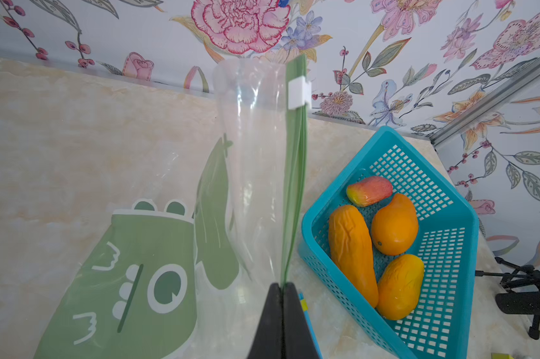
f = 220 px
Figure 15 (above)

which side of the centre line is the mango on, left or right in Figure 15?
Right
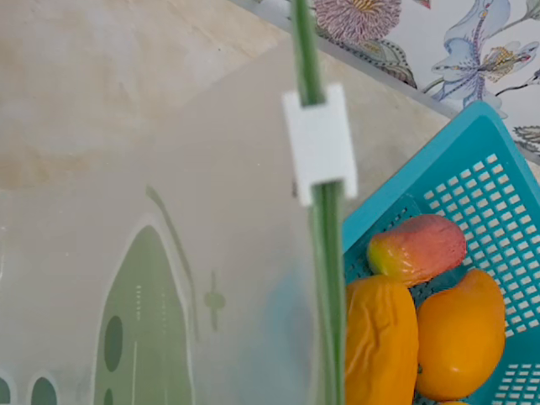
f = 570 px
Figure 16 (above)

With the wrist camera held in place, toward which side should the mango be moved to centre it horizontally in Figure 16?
Left
